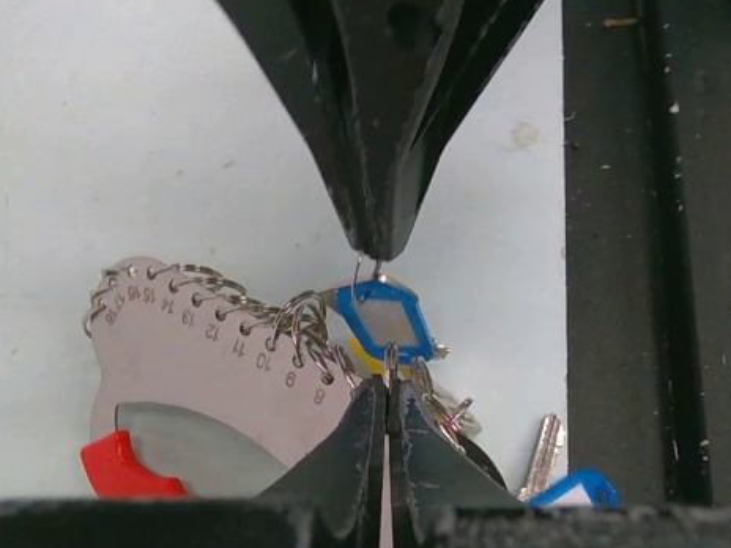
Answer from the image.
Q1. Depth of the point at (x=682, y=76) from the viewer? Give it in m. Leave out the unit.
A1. 0.252

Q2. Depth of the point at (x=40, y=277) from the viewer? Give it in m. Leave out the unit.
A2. 0.246

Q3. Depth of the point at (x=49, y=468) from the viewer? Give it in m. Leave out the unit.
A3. 0.211

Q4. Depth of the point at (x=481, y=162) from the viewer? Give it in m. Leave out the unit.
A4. 0.246

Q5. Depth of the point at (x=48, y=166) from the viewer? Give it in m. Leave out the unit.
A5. 0.271

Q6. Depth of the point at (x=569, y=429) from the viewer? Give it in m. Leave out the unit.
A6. 0.205

